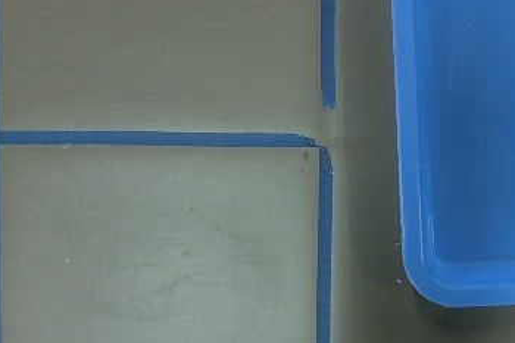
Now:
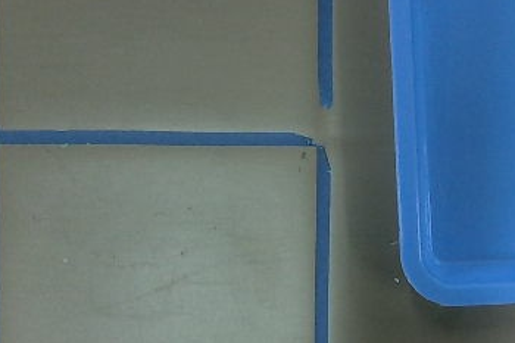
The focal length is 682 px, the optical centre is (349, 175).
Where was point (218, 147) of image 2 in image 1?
[220, 148]
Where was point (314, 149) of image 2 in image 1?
[316, 150]
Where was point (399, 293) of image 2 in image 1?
[401, 294]
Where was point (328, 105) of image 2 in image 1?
[331, 106]
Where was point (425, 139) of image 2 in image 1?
[428, 140]
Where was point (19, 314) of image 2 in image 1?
[22, 314]
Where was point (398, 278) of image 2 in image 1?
[400, 279]
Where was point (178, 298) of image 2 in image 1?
[180, 298]
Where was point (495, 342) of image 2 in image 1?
out of view
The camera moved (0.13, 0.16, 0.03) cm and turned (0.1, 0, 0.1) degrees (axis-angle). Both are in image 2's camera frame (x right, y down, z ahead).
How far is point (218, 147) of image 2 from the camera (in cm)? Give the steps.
Match in image 1: (220, 148)
Lens distortion: small
With the camera's turn undone = (220, 148) rotated by (-0.1, 0, -0.1) degrees = (220, 149)
Disparity in x = 220 - 218 = 2 px, too small to triangulate
Depth by eye ~ 49.3 cm
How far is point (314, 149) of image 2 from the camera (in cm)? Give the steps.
Match in image 1: (316, 150)
Lens distortion: small
With the camera's turn undone = (316, 150) rotated by (-0.1, 0, -0.1) degrees = (316, 151)
Disparity in x = 316 - 314 = 2 px, too small to triangulate
Depth by eye ~ 49.4 cm
